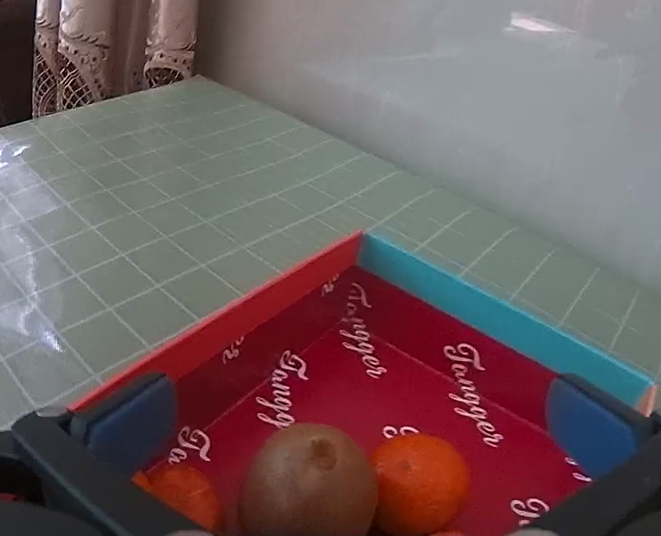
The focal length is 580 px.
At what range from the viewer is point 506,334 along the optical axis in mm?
270

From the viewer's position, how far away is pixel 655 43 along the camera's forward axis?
361mm

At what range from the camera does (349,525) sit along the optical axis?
17.8cm

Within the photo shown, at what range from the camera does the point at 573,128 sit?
0.427 m

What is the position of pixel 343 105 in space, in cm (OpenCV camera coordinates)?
(1.2, -16.2, 56.5)

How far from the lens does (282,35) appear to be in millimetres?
585

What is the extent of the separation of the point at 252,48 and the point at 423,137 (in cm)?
23.6

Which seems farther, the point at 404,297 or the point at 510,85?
the point at 510,85

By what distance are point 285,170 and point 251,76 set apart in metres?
0.223

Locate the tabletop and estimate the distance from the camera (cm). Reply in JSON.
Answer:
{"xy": [80, 209], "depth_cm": 36.6}

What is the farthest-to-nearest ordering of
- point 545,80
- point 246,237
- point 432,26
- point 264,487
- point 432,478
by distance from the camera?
point 432,26, point 545,80, point 246,237, point 432,478, point 264,487

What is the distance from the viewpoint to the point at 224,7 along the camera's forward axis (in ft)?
2.044

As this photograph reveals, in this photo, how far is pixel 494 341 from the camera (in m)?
0.274

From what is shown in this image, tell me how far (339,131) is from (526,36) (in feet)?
0.719

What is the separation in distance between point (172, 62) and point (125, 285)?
1.323ft

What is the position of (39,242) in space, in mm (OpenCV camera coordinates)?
(-181, -14, 330)

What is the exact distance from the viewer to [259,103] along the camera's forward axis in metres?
0.582

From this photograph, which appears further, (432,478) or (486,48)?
(486,48)
